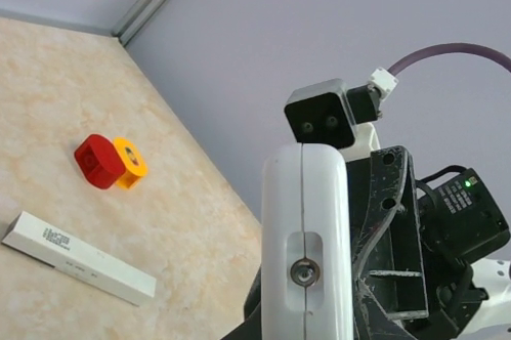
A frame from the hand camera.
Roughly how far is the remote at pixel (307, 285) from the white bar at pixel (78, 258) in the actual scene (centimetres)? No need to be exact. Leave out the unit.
42
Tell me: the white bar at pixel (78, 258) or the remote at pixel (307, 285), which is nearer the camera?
remote
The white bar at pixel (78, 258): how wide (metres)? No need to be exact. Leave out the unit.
0.04
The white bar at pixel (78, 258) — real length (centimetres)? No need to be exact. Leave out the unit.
15
